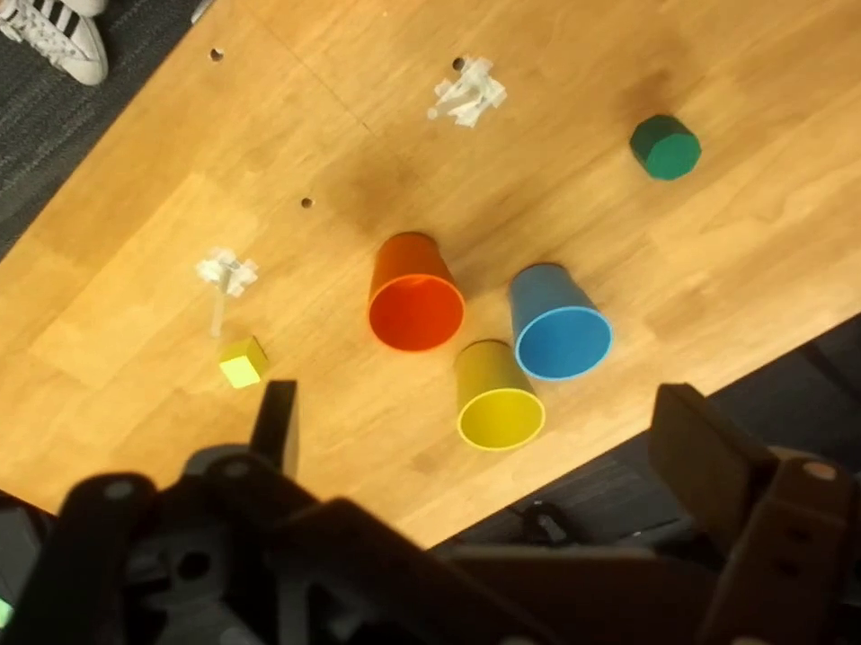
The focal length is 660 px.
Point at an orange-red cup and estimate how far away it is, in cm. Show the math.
Pixel: (415, 297)
Edges: (416, 233), (416, 351)
Apparent span = 351 − 233 = 118 px
Physical span ≈ 10.1 cm
Depth = focal length × physical span / apparent span = 660 × 10.1 / 118 = 56.5 cm
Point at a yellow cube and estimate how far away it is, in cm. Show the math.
Pixel: (244, 362)
Edges: (224, 373), (264, 353)
Apparent span = √((264 − 224)² + (373 − 353)²) = 45 px
Physical span ≈ 4.2 cm
Depth = focal length × physical span / apparent span = 660 × 4.2 / 45 = 61.6 cm
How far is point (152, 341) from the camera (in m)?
0.634
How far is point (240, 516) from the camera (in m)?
0.104
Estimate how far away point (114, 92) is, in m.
1.177
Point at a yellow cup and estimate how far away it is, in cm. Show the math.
Pixel: (503, 423)
Edges: (462, 350), (516, 447)
Apparent span = √((516 − 462)² + (447 − 350)²) = 111 px
Physical span ≈ 10.2 cm
Depth = focal length × physical span / apparent span = 660 × 10.2 / 111 = 60.6 cm
